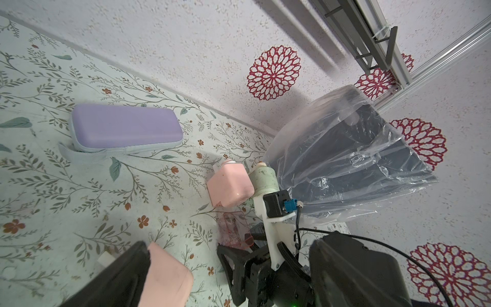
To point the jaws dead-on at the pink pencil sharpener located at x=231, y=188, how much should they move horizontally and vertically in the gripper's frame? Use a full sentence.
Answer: In the gripper's frame, pointing the fingers straight at the pink pencil sharpener located at x=231, y=188 calls for a shift of 0.5 centimetres left and 10.1 centimetres down.
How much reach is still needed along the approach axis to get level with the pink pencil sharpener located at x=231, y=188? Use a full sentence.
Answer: Only counting the approach direction, the pink pencil sharpener located at x=231, y=188 is forward of the fingertip plane by 17.9 centimetres.
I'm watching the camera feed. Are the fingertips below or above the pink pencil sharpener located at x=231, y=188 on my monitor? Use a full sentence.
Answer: The fingertips appear below the pink pencil sharpener located at x=231, y=188 in the camera image.
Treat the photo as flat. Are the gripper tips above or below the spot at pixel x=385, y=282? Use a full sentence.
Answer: The gripper tips appear above the spot at pixel x=385, y=282 in the photo.
